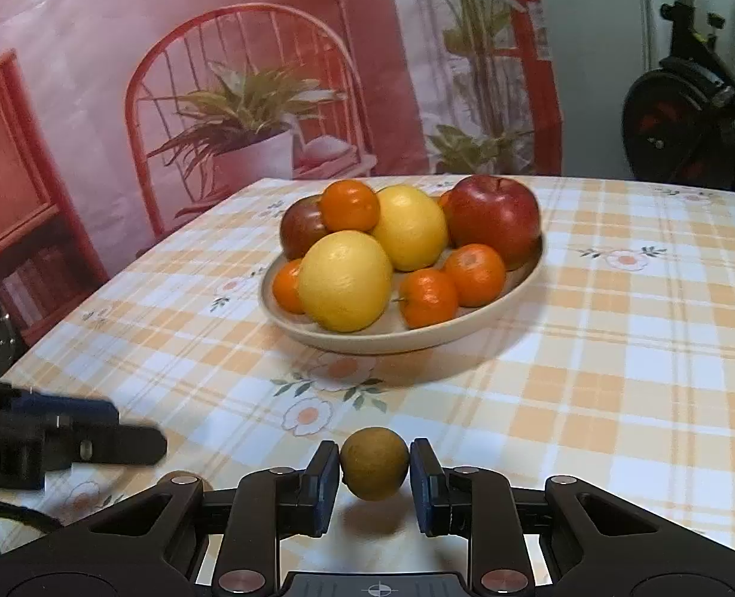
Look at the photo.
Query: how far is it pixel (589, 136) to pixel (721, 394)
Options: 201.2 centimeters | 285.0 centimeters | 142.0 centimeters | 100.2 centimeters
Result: 142.0 centimeters
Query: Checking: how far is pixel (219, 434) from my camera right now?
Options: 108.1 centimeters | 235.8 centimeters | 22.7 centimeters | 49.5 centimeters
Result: 22.7 centimeters
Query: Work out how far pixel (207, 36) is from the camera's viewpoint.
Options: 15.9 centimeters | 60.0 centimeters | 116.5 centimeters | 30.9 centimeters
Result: 60.0 centimeters
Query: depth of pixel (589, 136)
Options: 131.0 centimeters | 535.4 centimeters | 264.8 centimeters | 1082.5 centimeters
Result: 131.0 centimeters
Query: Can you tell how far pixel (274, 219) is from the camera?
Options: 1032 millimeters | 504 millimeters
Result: 504 millimeters
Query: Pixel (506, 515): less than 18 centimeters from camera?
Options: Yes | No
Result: Yes
